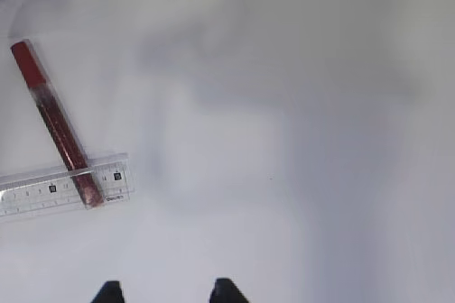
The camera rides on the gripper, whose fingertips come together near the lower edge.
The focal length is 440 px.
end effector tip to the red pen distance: 0.234 metres
